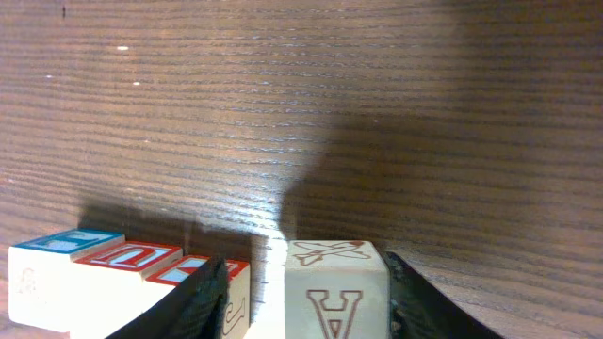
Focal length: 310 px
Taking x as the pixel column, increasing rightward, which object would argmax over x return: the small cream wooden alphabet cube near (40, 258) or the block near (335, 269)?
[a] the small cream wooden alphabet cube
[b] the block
b

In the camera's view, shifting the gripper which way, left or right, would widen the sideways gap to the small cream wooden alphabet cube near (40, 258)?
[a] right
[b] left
a

